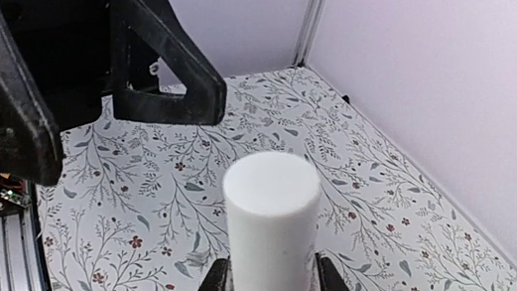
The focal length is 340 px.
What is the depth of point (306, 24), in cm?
92.8
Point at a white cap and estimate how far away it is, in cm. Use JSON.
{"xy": [272, 188], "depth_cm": 5.1}
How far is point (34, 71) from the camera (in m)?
0.120
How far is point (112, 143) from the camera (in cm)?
55.6
